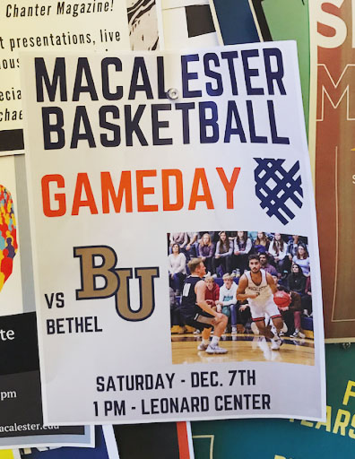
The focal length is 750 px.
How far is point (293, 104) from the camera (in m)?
0.562
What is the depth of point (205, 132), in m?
0.562
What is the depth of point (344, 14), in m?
0.561
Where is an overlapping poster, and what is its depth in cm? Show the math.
Position in the image: (127, 238)
Edges: (154, 53), (189, 419)
Size in pixels = √((189 − 154)² + (419 − 53)²) = 368 px
Physical size ≈ 27.8 cm
Distance = focal length × physical size / size in pixels = 750 × 27.8 / 368 = 56.7 cm
